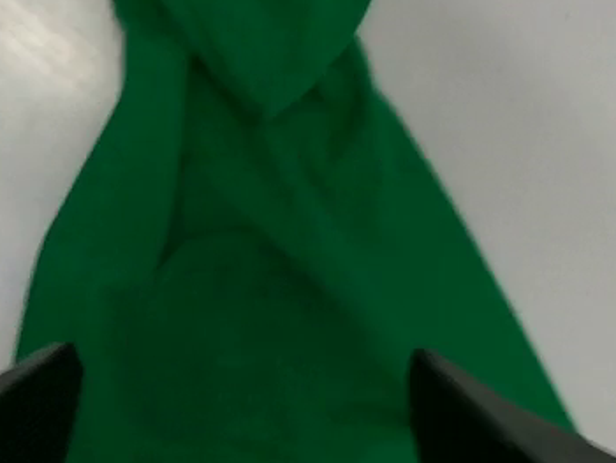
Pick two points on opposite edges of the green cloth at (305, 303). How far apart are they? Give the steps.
Actual size ≈ 22.9 cm
Endpoints: (30, 296), (507, 309)
Size in the image = sqrt((507 - 30)^2 + (309 - 296)^2) = 477 px
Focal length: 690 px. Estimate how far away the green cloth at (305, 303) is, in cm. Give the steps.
Distance = focal length * actual size / size in the image = 690 * 22.9 / 477 = 33.1 cm
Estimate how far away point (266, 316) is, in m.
0.312
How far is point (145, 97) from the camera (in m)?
0.276
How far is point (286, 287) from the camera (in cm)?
31.1
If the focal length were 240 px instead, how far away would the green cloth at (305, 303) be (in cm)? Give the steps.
Distance = focal length * actual size / size in the image = 240 * 22.9 / 477 = 11.5 cm
